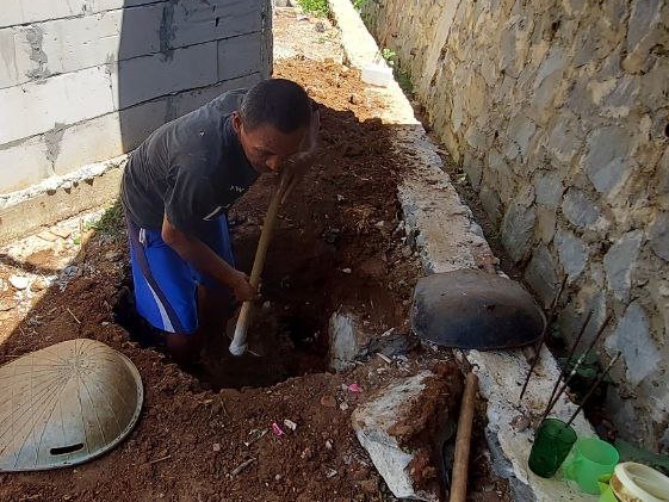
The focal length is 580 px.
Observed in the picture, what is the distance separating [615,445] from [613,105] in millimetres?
1361

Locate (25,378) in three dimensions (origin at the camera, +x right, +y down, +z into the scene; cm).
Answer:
(-139, 57, 237)

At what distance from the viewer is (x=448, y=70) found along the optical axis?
16.1 feet

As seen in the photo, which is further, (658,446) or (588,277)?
(588,277)

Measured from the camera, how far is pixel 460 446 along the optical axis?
2.23 metres

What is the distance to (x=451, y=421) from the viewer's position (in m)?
2.39

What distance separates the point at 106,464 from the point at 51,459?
219 mm

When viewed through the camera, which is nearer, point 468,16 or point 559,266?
point 559,266

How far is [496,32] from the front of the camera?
398cm

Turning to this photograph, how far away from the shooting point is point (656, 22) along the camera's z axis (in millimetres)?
2489

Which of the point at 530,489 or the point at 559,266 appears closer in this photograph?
the point at 530,489

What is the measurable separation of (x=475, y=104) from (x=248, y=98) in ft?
7.50

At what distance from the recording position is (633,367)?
249 centimetres

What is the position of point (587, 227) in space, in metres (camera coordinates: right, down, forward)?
(1.04, -0.12, 2.82)

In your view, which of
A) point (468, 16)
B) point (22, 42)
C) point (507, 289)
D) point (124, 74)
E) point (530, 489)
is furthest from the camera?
point (468, 16)

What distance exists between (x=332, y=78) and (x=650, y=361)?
4.63 m

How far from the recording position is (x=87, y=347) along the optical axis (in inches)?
99.0

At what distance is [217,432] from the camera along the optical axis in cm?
241

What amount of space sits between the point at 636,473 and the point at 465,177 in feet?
8.66

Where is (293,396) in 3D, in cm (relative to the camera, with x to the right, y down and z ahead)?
(-21, 63, 258)

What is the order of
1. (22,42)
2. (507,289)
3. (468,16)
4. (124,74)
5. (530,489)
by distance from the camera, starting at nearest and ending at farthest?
(530,489)
(507,289)
(22,42)
(124,74)
(468,16)

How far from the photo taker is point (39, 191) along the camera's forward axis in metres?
3.72

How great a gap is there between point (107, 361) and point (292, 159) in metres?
1.22
